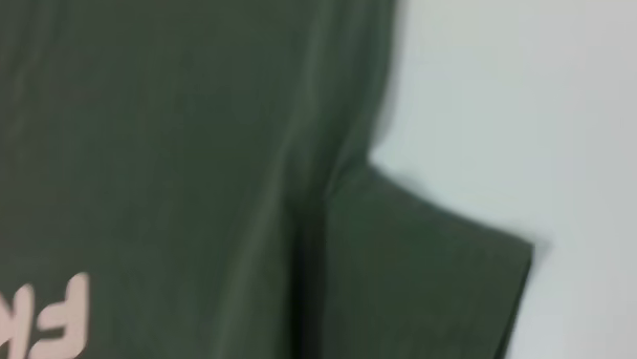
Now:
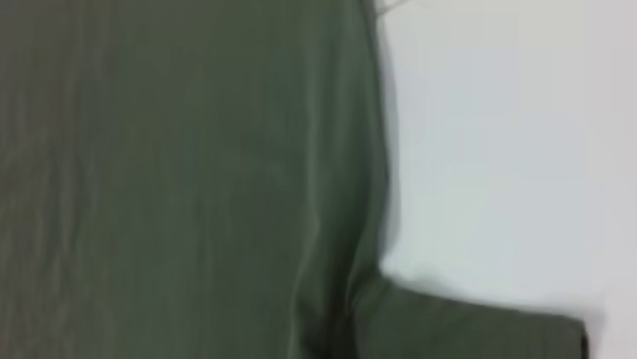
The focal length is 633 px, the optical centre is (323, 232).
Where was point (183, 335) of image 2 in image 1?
[154, 172]
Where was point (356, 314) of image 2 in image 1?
[336, 193]
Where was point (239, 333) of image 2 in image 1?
[213, 183]
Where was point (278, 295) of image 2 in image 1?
[261, 159]
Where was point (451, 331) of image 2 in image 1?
[418, 227]
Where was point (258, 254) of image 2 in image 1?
[249, 116]
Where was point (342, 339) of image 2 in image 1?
[317, 211]
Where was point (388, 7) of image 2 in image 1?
out of view
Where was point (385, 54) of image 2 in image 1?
out of view
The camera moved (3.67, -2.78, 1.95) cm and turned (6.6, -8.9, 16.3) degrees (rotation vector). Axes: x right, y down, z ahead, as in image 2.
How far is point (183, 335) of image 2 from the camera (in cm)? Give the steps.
Same point in image 1: (154, 172)
Lens distortion: small
Without the rotation = (154, 172) rotated by (-6.6, 8.9, -16.3) degrees = (255, 280)
Disparity in x = 255 - 183 = 72 px
Pixels from centre = 255 - 323 = -68 px
Depth = (focal length * move right - pixels from centre * move ahead) / disparity = (633 * 3.67 - (-68) * 1.95) / 72 = (2323.11 - (-132.6)) / 72 = 2455.71 / 72 = 34.1 cm
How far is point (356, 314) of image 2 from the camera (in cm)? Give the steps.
Same point in image 1: (336, 193)
Lens distortion: small
Without the rotation = (336, 193) rotated by (-6.6, 8.9, -16.3) degrees = (433, 249)
Disparity in x = 433 - 356 = 77 px
Pixels from centre = 433 - 323 = 110 px
Depth = (focal length * move right - pixels from centre * move ahead) / disparity = (633 * 3.67 - 110 * 1.95) / 77 = (2323.11 - 214.5) / 77 = 2108.61 / 77 = 27.4 cm
